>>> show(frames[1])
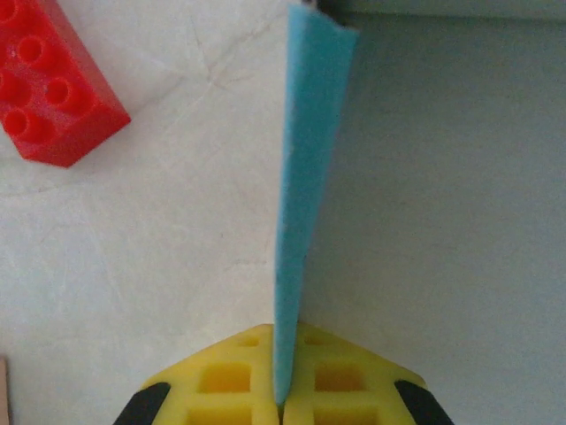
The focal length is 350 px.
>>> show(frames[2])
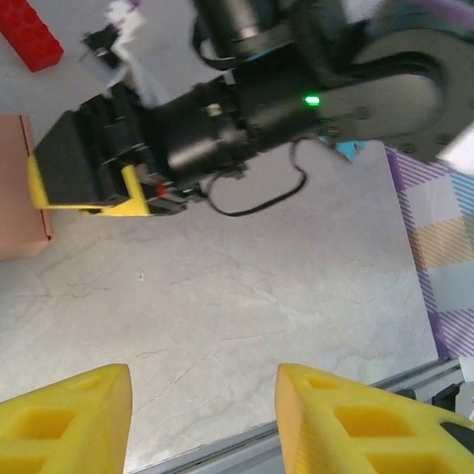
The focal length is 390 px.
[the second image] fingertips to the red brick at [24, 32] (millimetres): 361
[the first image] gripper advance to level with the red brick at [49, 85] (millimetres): 43
